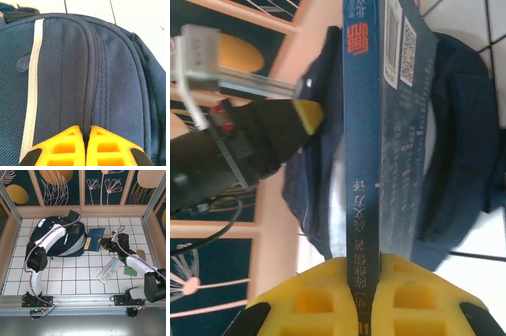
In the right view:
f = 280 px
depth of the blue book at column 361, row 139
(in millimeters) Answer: 66 millimeters
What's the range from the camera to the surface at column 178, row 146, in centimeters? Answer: 21.6 centimeters
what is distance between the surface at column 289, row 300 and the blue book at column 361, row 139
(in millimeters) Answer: 41 millimeters
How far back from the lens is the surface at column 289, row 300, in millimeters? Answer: 65 millimeters
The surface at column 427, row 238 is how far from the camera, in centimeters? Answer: 23.3 centimeters
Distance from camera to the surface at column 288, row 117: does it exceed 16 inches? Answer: no
